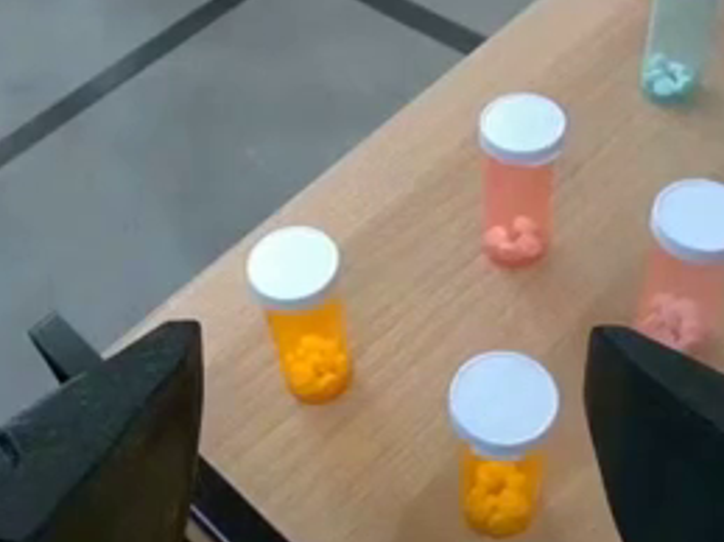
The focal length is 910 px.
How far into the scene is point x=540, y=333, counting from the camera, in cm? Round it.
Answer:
Approx. 31 cm.
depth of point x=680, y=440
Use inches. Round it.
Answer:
Approx. 3 in.
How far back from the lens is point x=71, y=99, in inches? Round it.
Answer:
Approx. 77 in.
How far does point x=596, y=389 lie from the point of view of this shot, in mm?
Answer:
Approx. 107 mm.
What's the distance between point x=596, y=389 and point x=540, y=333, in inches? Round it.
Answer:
Approx. 8 in.
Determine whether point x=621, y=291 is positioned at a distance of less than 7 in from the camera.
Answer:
No.
